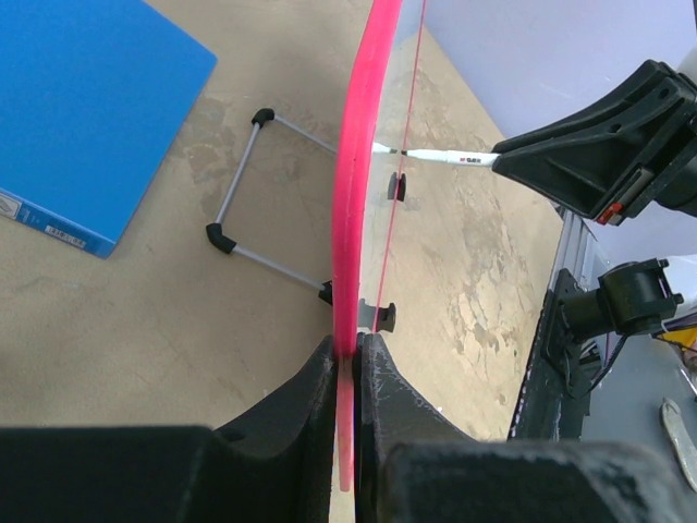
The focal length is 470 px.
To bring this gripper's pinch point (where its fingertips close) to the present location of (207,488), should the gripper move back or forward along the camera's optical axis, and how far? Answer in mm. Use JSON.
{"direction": "back", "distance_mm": 109}

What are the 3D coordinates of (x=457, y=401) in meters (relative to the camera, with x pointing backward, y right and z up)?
(-0.457, 0.109, -0.139)

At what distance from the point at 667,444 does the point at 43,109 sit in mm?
931

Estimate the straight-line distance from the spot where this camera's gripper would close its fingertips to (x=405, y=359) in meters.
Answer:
0.297

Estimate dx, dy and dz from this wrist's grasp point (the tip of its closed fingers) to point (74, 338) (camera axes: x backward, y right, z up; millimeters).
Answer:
(-124, -156, -17)

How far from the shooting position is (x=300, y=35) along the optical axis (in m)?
0.520

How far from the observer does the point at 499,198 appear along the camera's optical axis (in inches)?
27.09

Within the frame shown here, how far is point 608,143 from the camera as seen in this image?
297 millimetres

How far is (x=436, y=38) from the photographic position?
794 mm

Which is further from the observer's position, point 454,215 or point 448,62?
point 448,62

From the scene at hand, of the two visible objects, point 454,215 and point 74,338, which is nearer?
point 74,338

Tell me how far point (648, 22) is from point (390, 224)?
1.689 ft

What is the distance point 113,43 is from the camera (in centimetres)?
34.8

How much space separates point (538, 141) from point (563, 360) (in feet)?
1.279

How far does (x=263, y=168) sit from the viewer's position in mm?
410

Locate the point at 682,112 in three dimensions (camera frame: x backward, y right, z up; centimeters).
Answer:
(-26.7, 20.2, 9.0)

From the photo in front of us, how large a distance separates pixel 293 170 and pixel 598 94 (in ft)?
1.862

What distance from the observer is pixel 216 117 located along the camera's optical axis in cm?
39.9

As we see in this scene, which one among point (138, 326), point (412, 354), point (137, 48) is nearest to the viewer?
point (138, 326)

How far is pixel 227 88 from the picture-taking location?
41.9 centimetres

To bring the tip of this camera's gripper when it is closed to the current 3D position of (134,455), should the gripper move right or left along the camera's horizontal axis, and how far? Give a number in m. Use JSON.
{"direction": "left", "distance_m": 0.019}

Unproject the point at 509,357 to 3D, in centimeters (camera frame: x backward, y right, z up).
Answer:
(-54.5, 19.2, -11.5)

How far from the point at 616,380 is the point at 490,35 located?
59.1 cm

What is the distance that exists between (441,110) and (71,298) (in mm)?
551

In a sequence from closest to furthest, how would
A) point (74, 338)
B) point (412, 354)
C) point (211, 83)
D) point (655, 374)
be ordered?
point (74, 338), point (211, 83), point (412, 354), point (655, 374)

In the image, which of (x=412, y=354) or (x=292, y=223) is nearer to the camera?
(x=292, y=223)

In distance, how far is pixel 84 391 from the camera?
26.5 cm
